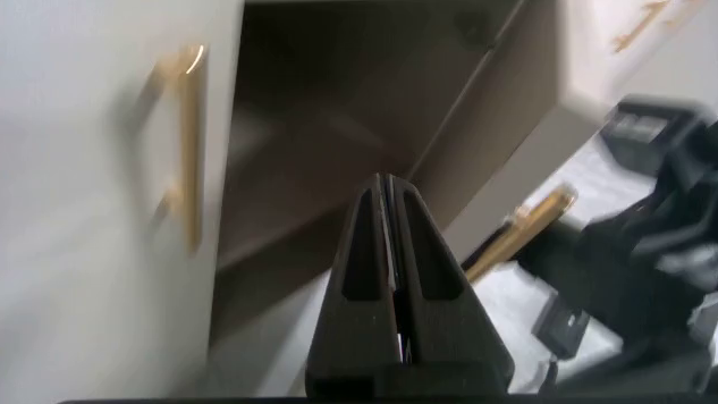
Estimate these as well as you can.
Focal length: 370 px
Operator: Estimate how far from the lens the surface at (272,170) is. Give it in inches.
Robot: I'd say 19.9 inches.
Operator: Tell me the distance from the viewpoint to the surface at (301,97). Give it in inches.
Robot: Depth: 24.5 inches.
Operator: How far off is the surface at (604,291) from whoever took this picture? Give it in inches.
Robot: 8.9 inches, roughly.
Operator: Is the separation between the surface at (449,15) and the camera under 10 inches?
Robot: no
